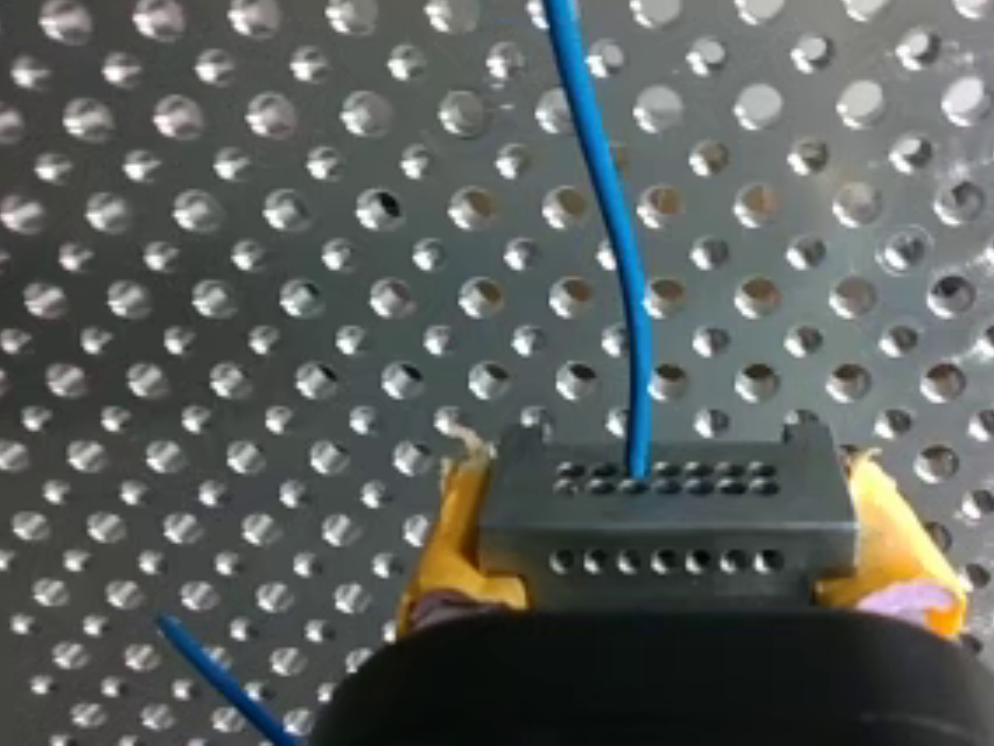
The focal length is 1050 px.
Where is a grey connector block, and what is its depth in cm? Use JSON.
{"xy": [719, 534], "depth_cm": 11.6}
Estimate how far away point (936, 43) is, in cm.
20.2
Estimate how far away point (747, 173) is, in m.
0.215
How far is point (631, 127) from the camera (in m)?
0.213
